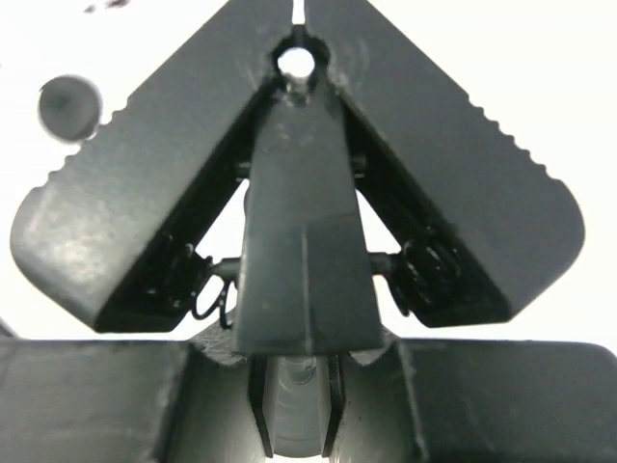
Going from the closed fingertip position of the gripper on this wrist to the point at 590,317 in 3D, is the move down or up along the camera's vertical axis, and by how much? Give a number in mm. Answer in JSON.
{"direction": "down", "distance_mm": 67}

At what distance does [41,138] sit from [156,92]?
1.983 ft

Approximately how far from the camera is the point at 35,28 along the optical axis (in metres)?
0.572

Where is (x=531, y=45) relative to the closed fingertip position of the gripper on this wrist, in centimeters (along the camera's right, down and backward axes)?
(25.2, -22.3, -26.7)

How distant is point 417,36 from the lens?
44.5 centimetres

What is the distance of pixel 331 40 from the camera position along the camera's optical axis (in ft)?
0.204

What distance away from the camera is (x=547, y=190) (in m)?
0.058

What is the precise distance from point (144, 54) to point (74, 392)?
59.4 centimetres

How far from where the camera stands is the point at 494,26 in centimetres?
42.8

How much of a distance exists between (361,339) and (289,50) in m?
0.047

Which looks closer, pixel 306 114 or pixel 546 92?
pixel 306 114

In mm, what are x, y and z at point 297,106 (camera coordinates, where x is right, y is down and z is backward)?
(-2, -20, -62)

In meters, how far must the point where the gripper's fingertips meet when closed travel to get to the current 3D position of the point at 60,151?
0.529

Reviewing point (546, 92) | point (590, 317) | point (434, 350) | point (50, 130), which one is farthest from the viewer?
point (50, 130)

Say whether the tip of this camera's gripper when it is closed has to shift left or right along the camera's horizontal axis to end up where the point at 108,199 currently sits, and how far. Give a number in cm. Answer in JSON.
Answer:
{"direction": "left", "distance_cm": 2.7}

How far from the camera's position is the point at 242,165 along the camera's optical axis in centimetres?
6.5

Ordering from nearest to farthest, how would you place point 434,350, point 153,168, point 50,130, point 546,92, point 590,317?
point 434,350 → point 153,168 → point 590,317 → point 546,92 → point 50,130

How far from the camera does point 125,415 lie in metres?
0.030

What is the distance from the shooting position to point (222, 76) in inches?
2.46

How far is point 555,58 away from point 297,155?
1.562 feet

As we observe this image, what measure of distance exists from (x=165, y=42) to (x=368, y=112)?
1.825 ft

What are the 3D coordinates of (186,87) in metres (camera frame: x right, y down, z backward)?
(-0.020, -0.024, -0.063)

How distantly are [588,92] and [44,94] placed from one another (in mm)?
698

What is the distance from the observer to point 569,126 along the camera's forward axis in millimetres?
396

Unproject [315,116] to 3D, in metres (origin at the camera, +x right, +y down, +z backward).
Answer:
(0.001, -0.019, -0.062)

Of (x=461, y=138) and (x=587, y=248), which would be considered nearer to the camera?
(x=461, y=138)

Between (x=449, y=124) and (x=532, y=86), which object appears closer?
(x=449, y=124)
